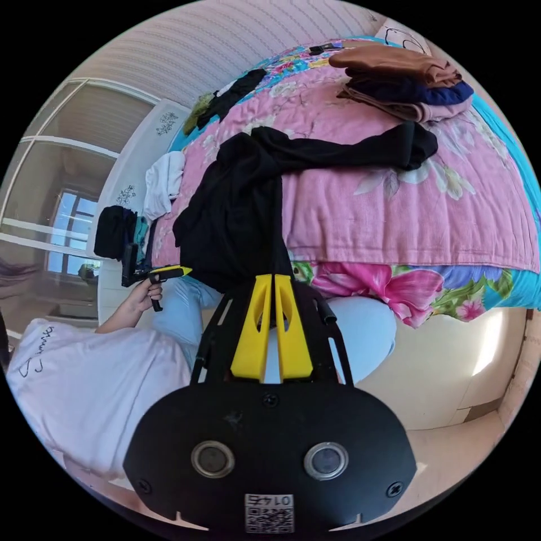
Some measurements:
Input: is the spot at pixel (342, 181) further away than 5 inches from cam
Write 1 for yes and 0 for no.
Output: 1
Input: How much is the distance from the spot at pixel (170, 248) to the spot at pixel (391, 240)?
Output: ~32.4 inches.
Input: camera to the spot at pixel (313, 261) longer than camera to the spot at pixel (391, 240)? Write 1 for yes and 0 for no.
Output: 1
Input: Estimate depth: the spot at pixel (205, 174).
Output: ~18.8 inches.
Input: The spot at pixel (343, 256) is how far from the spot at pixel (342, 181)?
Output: ~5.5 inches.
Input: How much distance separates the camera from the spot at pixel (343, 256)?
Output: ~9.8 inches.
